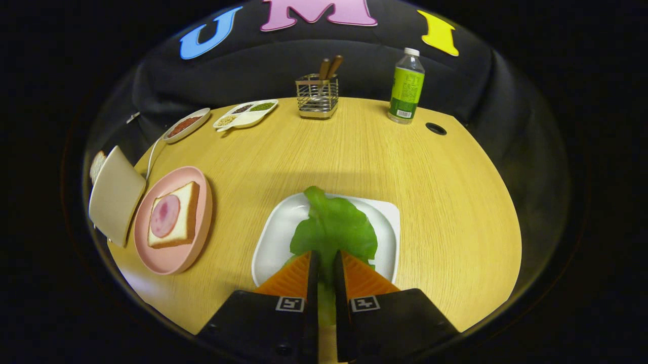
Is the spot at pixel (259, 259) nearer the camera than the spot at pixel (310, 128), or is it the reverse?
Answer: The spot at pixel (259, 259)
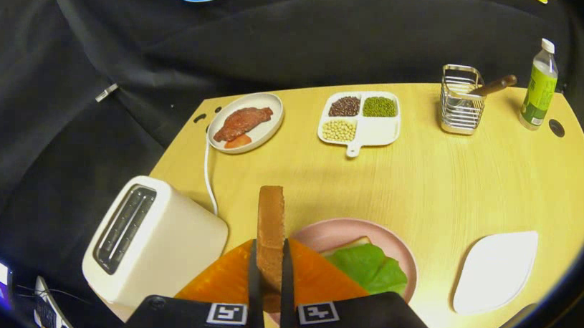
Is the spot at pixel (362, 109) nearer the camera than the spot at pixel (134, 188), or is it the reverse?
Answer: The spot at pixel (134, 188)
